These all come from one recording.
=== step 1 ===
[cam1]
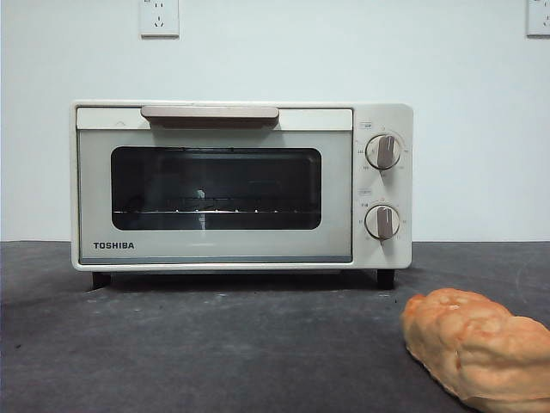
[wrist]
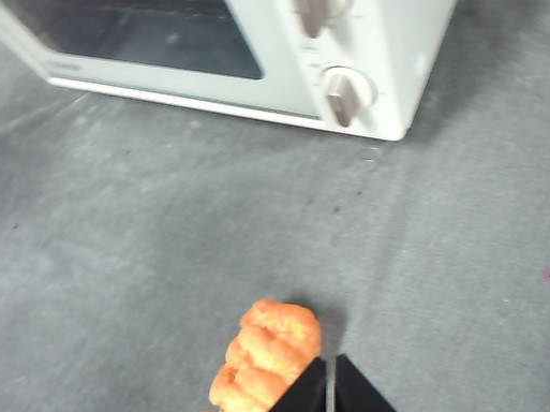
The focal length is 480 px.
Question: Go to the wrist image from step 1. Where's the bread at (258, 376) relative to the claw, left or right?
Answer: left

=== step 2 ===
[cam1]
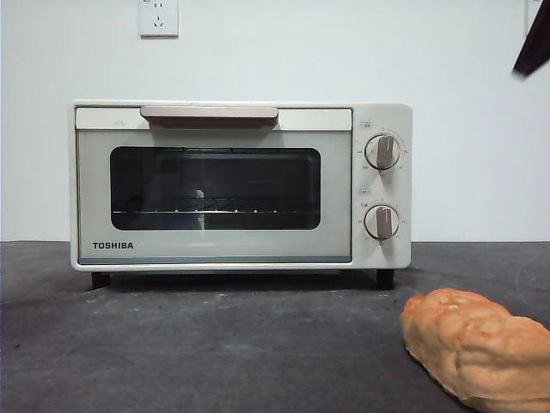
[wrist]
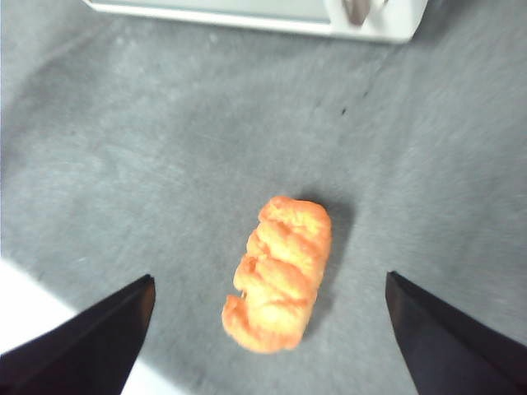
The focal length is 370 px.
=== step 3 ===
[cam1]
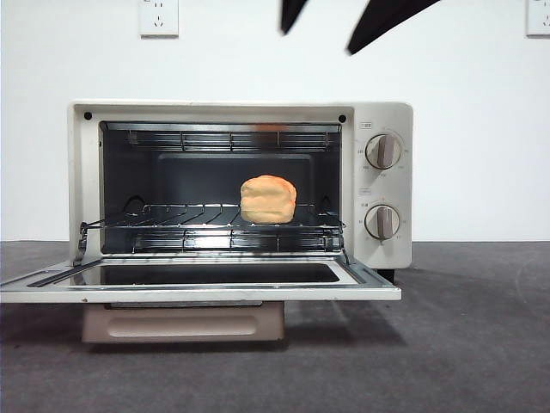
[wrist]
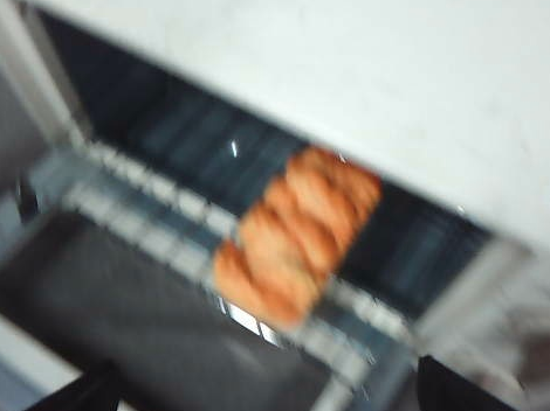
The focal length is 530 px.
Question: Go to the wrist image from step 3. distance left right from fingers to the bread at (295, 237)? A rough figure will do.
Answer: 13 millimeters to the right

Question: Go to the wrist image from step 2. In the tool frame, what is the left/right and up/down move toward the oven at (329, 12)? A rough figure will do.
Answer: 44 millimeters to the right / 100 millimeters up

